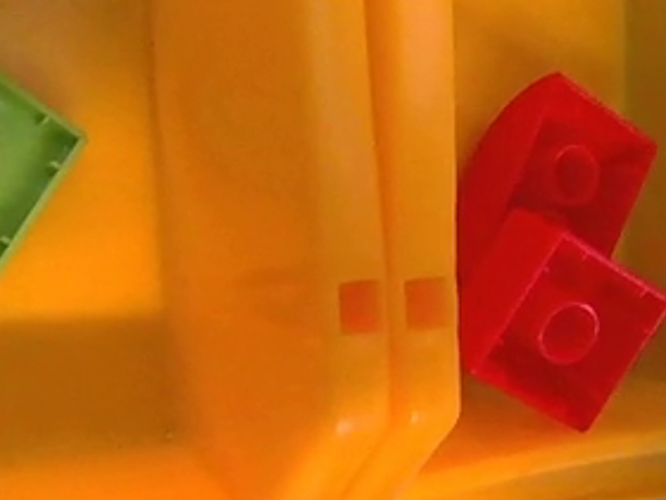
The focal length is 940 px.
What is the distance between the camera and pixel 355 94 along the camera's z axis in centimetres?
12.3

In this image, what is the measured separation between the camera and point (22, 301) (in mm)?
178

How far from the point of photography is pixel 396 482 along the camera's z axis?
13.8 centimetres

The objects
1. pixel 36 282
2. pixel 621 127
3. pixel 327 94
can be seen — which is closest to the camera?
pixel 327 94

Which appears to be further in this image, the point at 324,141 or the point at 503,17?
the point at 503,17

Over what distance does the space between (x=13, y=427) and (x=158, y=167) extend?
0.191ft

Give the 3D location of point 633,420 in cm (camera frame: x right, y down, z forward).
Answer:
(6.4, 3.6, 19.9)

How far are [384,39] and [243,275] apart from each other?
1.76 inches

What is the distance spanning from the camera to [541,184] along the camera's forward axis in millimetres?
200

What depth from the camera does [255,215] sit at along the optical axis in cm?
14.3

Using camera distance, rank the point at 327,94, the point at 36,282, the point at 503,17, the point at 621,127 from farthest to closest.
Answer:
1. the point at 503,17
2. the point at 621,127
3. the point at 36,282
4. the point at 327,94

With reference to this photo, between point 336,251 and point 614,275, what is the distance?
79 mm

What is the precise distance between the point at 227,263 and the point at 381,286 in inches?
1.58

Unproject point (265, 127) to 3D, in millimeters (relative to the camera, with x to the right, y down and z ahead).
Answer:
(-10, -17, 137)

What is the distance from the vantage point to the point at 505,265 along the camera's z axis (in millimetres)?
186

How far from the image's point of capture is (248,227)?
0.14 meters

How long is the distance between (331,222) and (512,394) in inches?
3.06

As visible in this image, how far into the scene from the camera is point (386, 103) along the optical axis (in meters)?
0.12

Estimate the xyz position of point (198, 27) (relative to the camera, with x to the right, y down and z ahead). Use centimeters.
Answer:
(-2.3, -3.7, 16.2)

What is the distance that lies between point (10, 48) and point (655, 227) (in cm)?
15.1

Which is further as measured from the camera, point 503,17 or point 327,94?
point 503,17

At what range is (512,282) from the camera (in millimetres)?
181

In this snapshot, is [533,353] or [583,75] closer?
[533,353]
